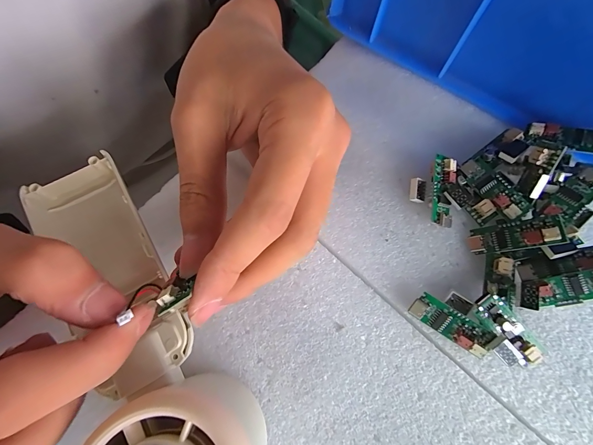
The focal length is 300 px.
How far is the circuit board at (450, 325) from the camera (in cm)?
14.4
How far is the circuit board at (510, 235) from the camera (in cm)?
15.2
